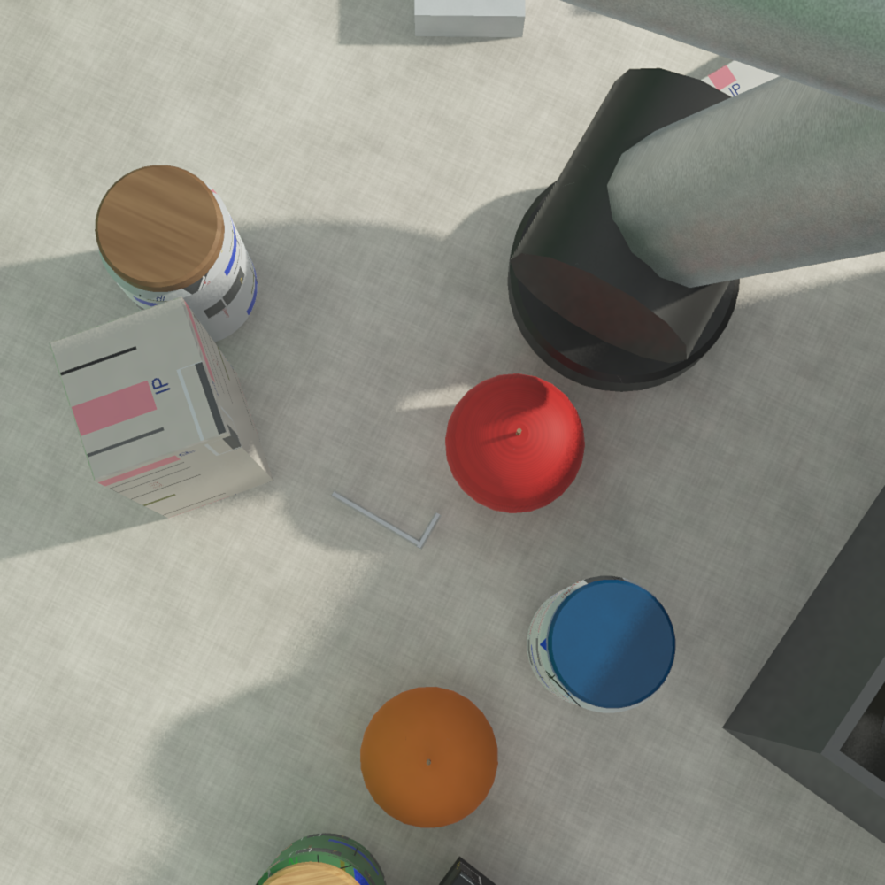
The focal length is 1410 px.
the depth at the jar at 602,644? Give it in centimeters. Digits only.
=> 71.7
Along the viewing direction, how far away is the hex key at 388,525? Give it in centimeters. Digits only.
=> 85.7
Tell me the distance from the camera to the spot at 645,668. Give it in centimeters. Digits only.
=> 71.6
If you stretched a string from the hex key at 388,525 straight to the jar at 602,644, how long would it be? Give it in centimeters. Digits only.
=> 18.8
